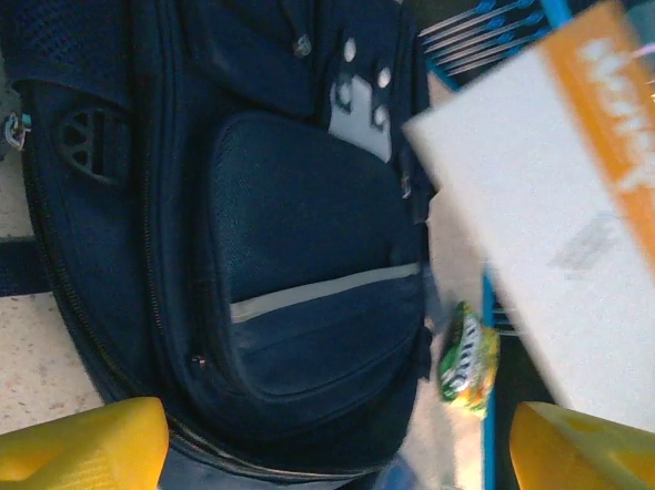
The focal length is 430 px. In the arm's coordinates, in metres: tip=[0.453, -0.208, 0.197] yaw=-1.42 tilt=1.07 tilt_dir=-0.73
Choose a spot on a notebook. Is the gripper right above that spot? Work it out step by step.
Notebook: at (576, 222)
Where the gripper would land: (26, 364)
Offset right in the image: about 0.117 m
Offset up in the image: about 0.061 m
Image right, in the arm's axes = (cos(yaw), sin(yaw)) = (cos(-1.42), sin(-1.42)) = (0.150, -0.989)
Image up, in the arm's axes = (-sin(yaw), cos(yaw)) = (0.989, 0.150)
Move = offset right * image right + offset up * image up = 0.117 * (0.150, -0.989) + 0.061 * (0.989, 0.150) = (0.078, -0.107) m
Goal = tip + move = (0.453, -0.208) + (0.078, -0.107) = (0.531, -0.315) m
Length of the move = sqrt(0.078^2 + (-0.107)^2) = 0.132 m
Lined up (within 0.02 m)? 0.132 >= 0.02, so no
